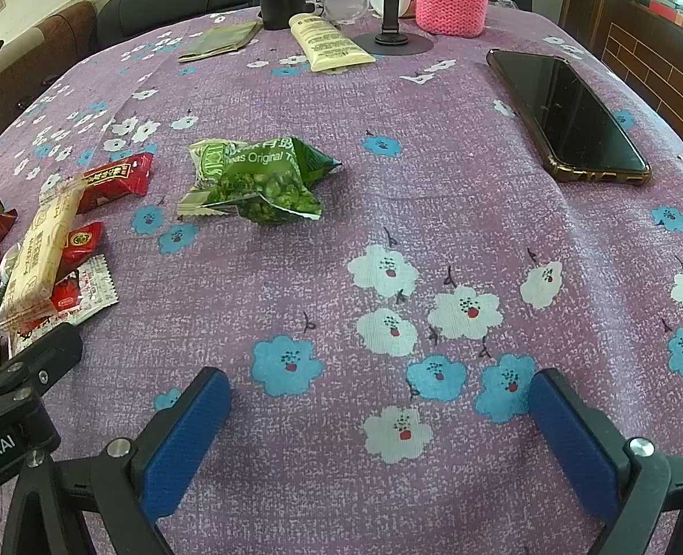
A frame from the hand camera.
distance to point (629, 213) minus distance to point (490, 390)	33 mm
lens-to-point (122, 494) distance	50 mm
depth of point (219, 100)	240 mm
point (429, 286) distance from lens	131 mm
point (248, 181) depth (from camera)	142 mm
straight-line distance point (629, 213) to point (122, 494)	228 mm
